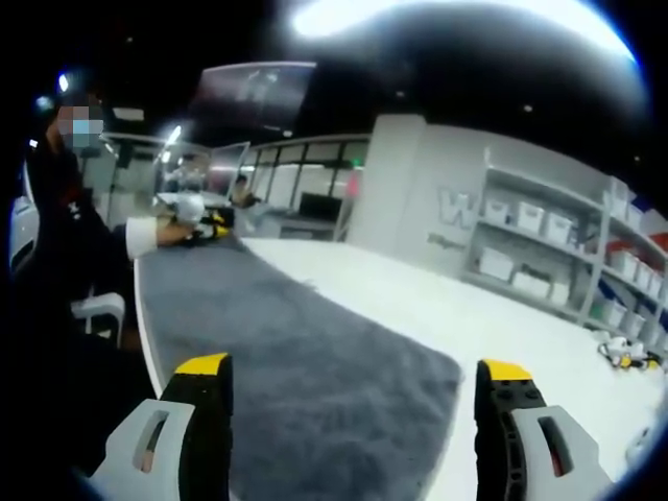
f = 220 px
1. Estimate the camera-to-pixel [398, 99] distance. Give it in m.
around 2.58 meters
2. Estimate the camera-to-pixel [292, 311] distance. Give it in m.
around 0.35 meters
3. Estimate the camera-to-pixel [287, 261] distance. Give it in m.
around 0.65 meters
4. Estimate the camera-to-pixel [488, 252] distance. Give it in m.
around 2.01 meters
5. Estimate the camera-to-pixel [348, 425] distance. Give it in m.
around 0.15 meters
